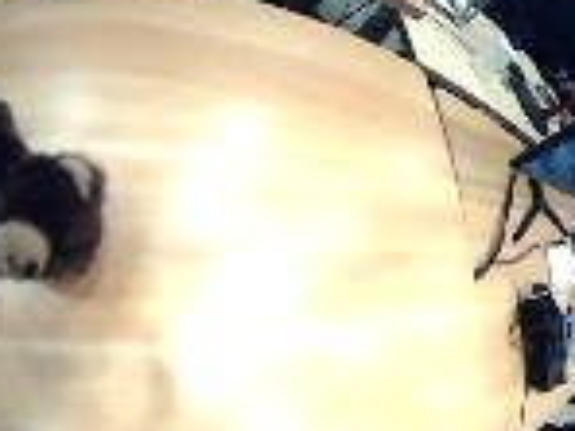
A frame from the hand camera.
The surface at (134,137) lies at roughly 24.3 cm from the camera.
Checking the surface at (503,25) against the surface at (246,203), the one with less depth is the surface at (246,203).
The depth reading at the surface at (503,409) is 35.6 cm.
